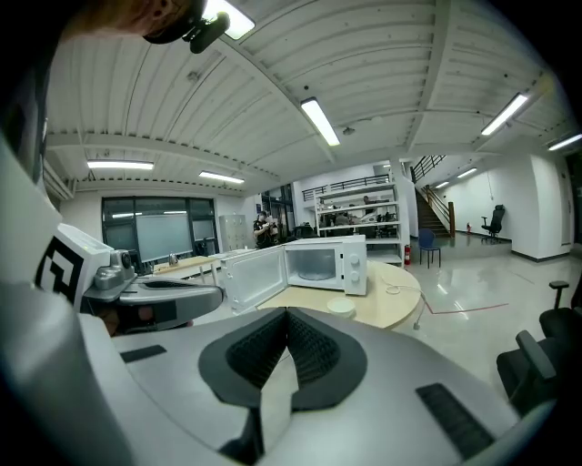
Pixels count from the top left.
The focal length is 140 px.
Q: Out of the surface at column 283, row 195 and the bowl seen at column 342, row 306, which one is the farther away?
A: As for the surface at column 283, row 195 and the bowl seen at column 342, row 306, the farther away is the surface at column 283, row 195.
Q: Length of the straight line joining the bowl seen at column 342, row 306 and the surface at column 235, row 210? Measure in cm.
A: The direct distance between the bowl seen at column 342, row 306 and the surface at column 235, row 210 works out to 496cm.
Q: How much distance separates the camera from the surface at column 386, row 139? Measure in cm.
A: The surface at column 386, row 139 is at a depth of 233cm.
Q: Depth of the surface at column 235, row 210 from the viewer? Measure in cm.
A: The z-distance from the camera to the surface at column 235, row 210 is 476cm.
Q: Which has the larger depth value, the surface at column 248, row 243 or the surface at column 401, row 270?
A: Of the two, the surface at column 248, row 243 and the surface at column 401, row 270, the farther is the surface at column 248, row 243.
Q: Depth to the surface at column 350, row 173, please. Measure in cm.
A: Measured from the camera, the surface at column 350, row 173 is 507cm away.
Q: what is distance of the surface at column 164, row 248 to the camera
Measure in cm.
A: The camera is separated from the surface at column 164, row 248 by 324cm.
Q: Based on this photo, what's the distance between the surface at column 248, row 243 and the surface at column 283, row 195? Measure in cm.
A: The estimated distance from the surface at column 283, row 195 to the surface at column 248, row 243 is 244cm.
